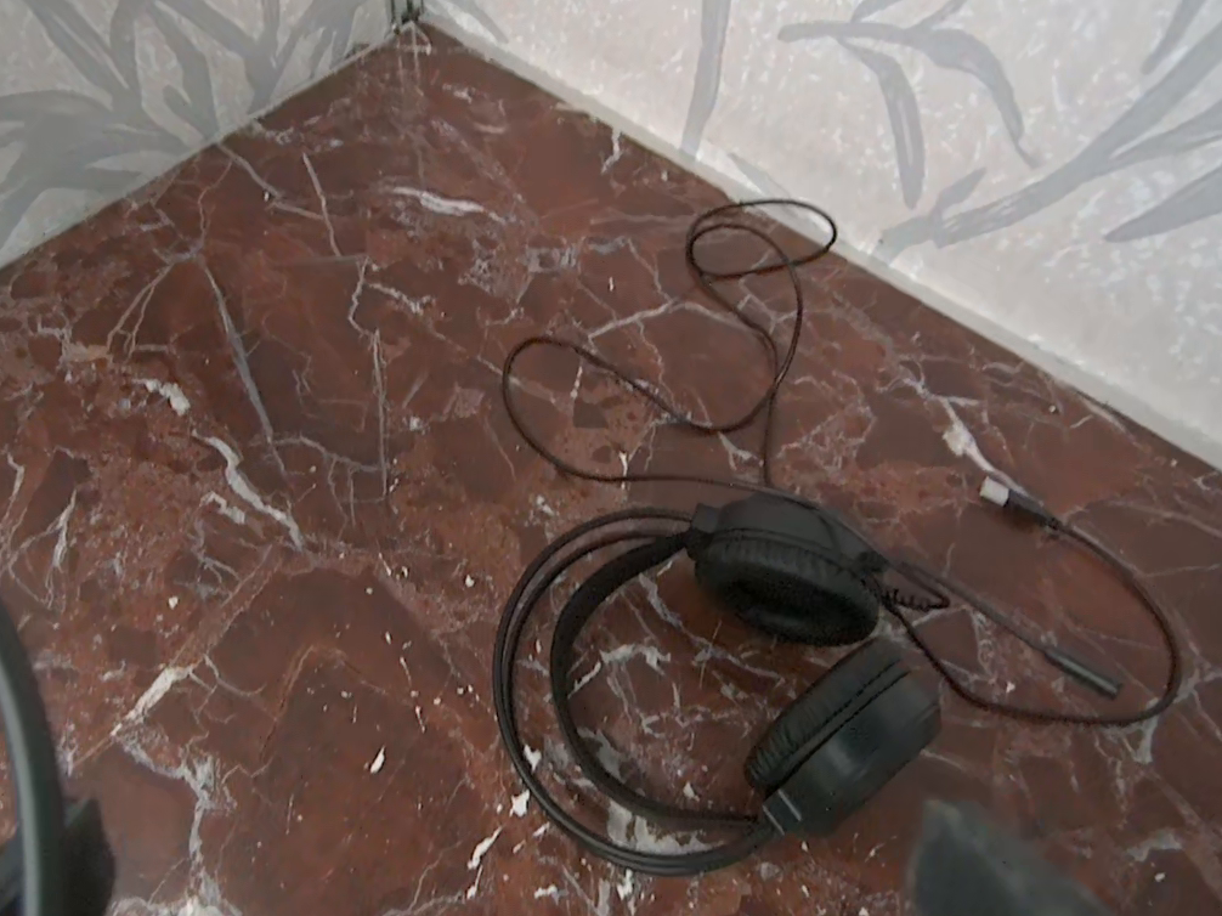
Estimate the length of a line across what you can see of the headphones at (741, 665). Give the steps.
Real span ≈ 21.9 cm
Edges: (505, 744), (878, 620)
Span in the image = √((878 − 505)² + (744 − 620)²) = 393 px
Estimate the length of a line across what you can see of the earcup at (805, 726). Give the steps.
Real span ≈ 9.5 cm
Edges: (747, 778), (895, 648)
Span in the image = √((895 − 747)² + (778 − 648)²) = 197 px
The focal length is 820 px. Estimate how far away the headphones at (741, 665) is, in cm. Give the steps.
Distance = focal length × real span ÷ span in the image = 820 × 21.9 ÷ 393 = 45.7 cm
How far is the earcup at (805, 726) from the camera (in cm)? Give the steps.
Distance = focal length × real span ÷ span in the image = 820 × 9.5 ÷ 197 = 39.5 cm
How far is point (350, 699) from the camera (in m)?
0.492
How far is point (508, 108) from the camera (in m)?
0.830
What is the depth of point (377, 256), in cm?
70.8
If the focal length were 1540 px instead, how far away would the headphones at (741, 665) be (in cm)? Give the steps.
Distance = focal length × real span ÷ span in the image = 1540 × 21.9 ÷ 393 = 85.8 cm
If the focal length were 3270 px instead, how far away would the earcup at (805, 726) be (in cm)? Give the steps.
Distance = focal length × real span ÷ span in the image = 3270 × 9.5 ÷ 197 = 157.7 cm
